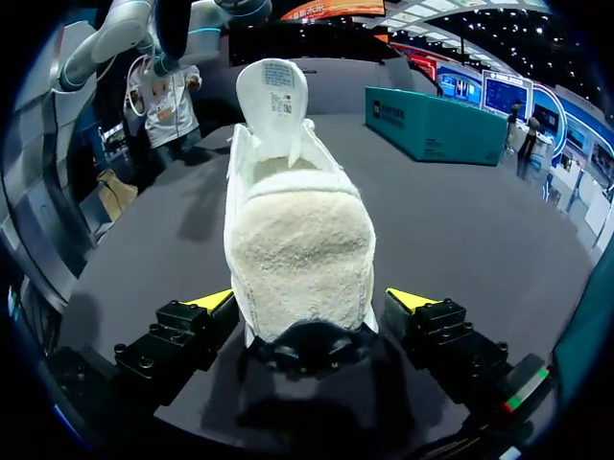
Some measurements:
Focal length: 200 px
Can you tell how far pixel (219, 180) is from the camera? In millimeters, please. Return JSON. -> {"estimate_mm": 341}
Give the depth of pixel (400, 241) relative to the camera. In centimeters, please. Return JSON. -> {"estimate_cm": 19.9}
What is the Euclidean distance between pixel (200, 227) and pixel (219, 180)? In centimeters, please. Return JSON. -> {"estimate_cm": 13.5}
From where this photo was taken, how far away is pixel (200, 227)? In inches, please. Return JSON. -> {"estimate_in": 9.3}
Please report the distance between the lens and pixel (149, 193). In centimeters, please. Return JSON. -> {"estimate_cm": 34.1}
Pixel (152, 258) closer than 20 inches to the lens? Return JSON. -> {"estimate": true}
